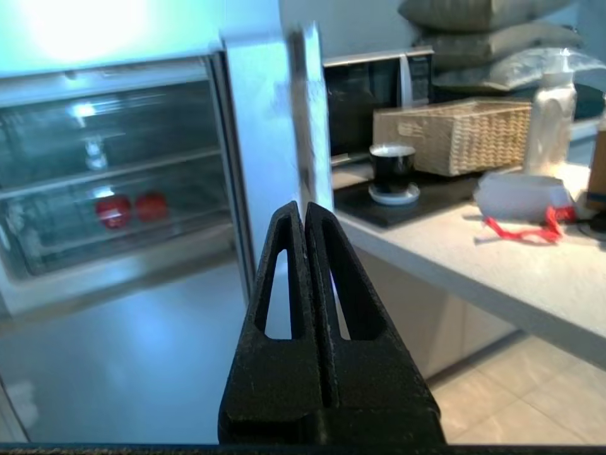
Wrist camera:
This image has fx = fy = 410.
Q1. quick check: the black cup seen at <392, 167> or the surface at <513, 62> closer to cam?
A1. black cup seen at <392, 167>

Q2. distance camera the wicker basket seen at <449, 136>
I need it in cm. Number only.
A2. 94

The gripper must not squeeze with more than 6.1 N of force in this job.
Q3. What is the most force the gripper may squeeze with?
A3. 6.1 N

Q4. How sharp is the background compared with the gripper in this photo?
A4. The background is soft and blurry, while the gripper looks sharper.

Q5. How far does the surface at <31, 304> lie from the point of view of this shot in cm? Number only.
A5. 72

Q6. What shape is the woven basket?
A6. Rectangular, like an open box

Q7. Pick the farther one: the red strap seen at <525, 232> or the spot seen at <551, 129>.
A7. spot seen at <551, 129>

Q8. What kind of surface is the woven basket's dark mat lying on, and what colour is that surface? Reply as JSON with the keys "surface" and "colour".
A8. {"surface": "countertop", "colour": "off-white"}

